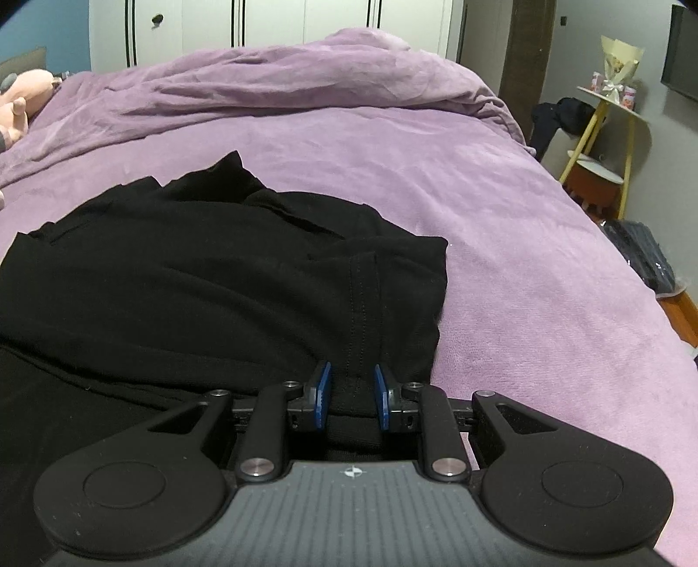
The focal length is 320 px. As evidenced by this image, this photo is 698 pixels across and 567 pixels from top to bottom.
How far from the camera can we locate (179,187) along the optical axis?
0.897 feet

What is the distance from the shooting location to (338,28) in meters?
1.385

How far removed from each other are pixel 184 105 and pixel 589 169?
177.8 cm

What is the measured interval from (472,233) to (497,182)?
0.489ft

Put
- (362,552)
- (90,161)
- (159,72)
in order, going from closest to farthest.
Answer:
1. (362,552)
2. (90,161)
3. (159,72)

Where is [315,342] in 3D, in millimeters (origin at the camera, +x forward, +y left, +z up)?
(164, 19, -24)

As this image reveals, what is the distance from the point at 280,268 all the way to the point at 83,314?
14.6 centimetres

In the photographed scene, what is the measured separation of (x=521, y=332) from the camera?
181mm

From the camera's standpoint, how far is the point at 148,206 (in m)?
0.264

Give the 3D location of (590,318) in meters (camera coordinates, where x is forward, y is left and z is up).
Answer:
(0.190, -0.172, -0.016)

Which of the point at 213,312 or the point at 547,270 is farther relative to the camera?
the point at 547,270

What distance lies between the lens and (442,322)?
0.612ft

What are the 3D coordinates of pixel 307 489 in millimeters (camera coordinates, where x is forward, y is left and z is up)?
(51, 8, -35)

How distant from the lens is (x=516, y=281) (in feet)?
0.704

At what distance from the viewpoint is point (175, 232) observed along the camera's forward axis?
0.234 metres

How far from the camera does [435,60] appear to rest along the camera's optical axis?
630mm

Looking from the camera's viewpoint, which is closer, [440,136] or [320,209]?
[320,209]

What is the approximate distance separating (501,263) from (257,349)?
0.184 meters

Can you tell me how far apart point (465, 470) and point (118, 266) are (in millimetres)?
252

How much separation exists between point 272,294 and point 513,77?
357.5 cm

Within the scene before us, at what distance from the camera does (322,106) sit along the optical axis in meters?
0.617

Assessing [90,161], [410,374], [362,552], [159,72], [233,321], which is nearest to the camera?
[362,552]
